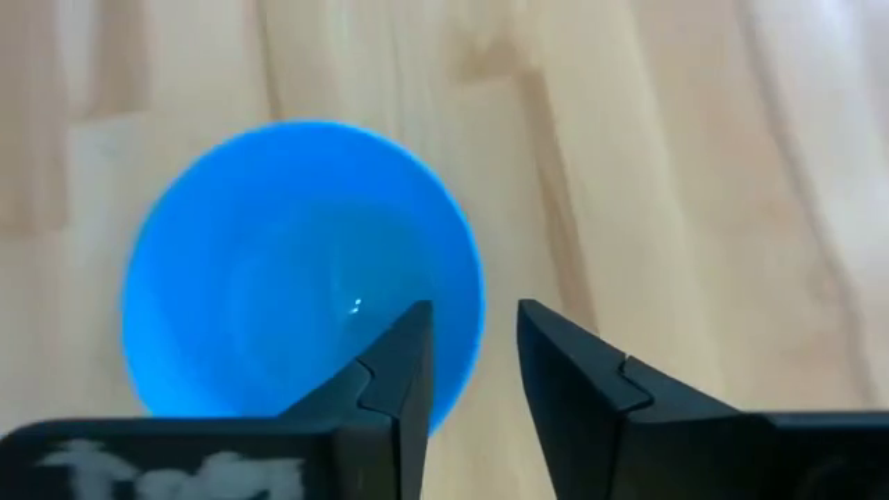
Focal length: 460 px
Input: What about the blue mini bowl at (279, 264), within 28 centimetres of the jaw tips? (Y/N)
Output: Y
